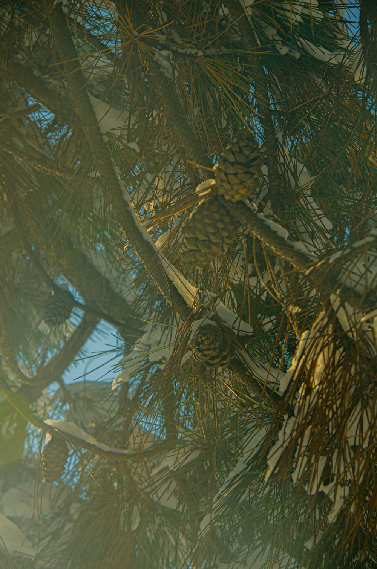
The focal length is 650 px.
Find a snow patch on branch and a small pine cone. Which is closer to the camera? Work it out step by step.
Snow patch on branch: at (81, 435), depth ≈ 99.9 cm
Small pine cone: at (208, 233), depth ≈ 65.4 cm
Depths: 65.4 < 99.9
Closer: small pine cone
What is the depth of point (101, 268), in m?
1.483
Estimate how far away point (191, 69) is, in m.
0.765
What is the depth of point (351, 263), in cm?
59.0
